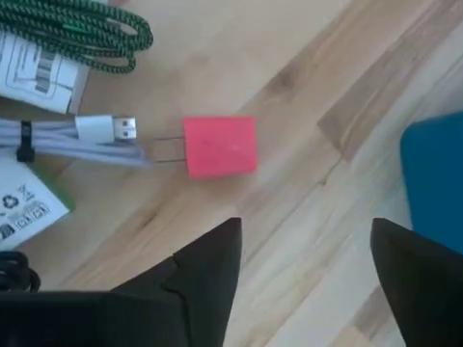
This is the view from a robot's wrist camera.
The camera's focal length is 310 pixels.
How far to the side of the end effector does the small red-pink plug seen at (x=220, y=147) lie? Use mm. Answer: 42 mm to the left
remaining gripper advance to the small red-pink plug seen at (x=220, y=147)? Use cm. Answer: 6.7 cm
